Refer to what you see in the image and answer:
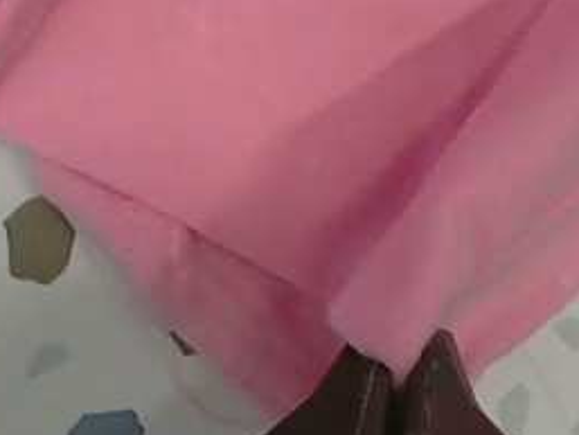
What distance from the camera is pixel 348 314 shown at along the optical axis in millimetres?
155

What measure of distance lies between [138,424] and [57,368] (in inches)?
0.75

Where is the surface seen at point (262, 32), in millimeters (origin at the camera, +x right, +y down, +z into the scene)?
(-5, -36, 173)

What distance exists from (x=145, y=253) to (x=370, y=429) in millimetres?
83

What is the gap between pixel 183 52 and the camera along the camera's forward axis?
0.170 m

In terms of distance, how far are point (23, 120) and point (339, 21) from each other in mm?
61

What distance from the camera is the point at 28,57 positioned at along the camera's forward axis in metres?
0.163

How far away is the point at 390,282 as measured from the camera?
157 millimetres

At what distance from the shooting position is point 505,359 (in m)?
0.198

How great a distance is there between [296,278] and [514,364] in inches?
2.30

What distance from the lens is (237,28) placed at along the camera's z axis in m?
0.172

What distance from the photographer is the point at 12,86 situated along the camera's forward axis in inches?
6.41

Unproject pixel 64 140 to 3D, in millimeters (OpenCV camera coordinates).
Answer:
(-39, -14, 166)

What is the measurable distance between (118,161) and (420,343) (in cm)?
6.9

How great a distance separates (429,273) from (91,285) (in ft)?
0.211

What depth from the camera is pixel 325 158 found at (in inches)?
7.01

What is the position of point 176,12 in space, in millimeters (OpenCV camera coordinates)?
(-20, -38, 168)

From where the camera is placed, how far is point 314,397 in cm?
11.0
